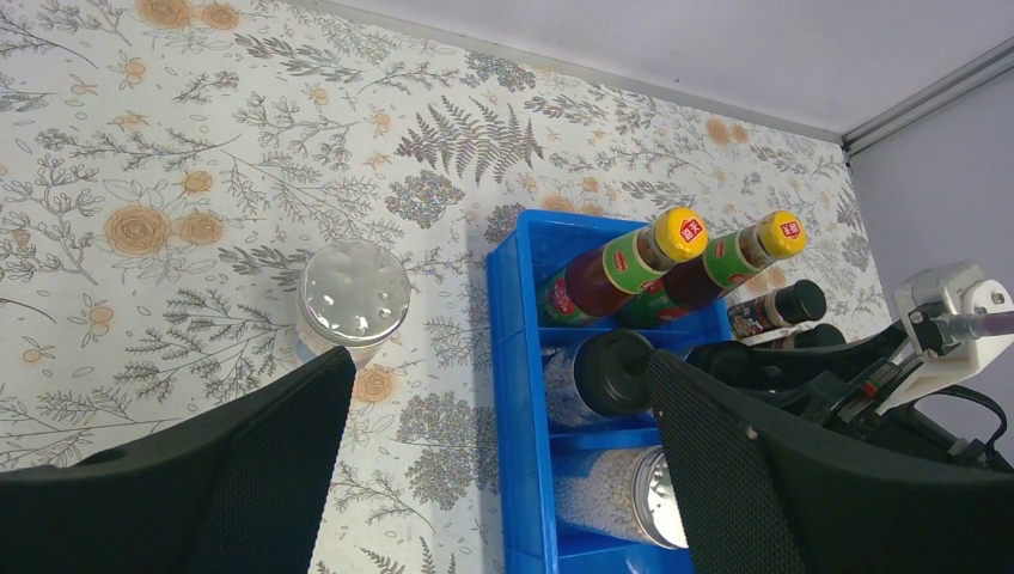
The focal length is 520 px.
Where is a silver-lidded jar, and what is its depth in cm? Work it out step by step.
Location: (353, 289)
Edges: (297, 297), (407, 309)
Span in the image = sqrt((407 - 297)^2 + (309 - 297)^2) = 111 px
Actual span: about 5.5 cm
Distance from the camera = focal length * actual span / span in the image = 520 * 5.5 / 111 = 25.8 cm
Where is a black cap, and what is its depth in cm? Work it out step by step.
Location: (800, 304)
Edges: (775, 306), (824, 297)
Span in the image = sqrt((824 - 775)^2 + (306 - 297)^2) = 50 px
Actual span: about 4.5 cm
Distance from the camera = focal length * actual span / span in the image = 520 * 4.5 / 50 = 46.8 cm
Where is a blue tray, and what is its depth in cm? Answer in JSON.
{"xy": [547, 547], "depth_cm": 33.3}
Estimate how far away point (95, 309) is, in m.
0.346
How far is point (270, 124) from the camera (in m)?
0.434
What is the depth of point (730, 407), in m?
0.099
